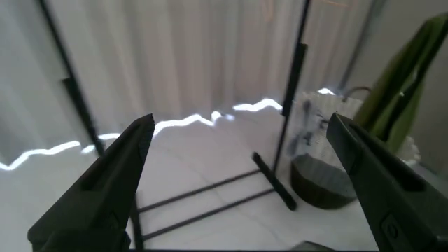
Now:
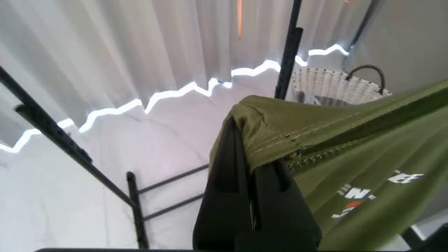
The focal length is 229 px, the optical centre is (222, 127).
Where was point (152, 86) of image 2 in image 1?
[159, 113]
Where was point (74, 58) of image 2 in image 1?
[93, 79]
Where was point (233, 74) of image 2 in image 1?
[235, 108]
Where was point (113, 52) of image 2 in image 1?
[129, 76]
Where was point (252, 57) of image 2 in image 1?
[252, 94]
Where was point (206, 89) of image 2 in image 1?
[210, 120]
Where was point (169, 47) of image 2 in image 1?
[180, 77]
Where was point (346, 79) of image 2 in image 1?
[343, 101]
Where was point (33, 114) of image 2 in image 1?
[73, 89]
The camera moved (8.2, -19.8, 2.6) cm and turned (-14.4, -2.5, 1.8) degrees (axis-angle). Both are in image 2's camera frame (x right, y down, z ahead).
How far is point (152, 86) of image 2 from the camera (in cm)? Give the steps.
Same point in image 1: (159, 113)
Lens distortion: small
Corrected for the turn = (159, 113) rotated by (14.4, 2.5, -1.8) degrees = (166, 56)
Disparity in y = 56 - 86 = -30 px
Pixels from centre = 56 - 127 = -71 px
Depth = (focal length * move down - pixels from centre * move ahead) / disparity = (229 * (-19.8) - (-71) * 2.6) / (-30) = (-4534.2 - (-184.6)) / (-30) = -4349.6 / (-30) = 145.0 cm
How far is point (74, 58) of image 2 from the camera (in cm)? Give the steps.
Same point in image 1: (93, 79)
Lens distortion: small
Corrected for the turn = (93, 79) rotated by (14.4, 2.5, -1.8) degrees = (93, 21)
Disparity in y = 21 - 58 = -37 px
Pixels from centre = 21 - 127 = -106 px
Depth = (focal length * move down - pixels from centre * move ahead) / disparity = (229 * (-19.8) - (-106) * 2.6) / (-37) = (-4534.2 - (-275.6)) / (-37) = -4258.6 / (-37) = 115.1 cm
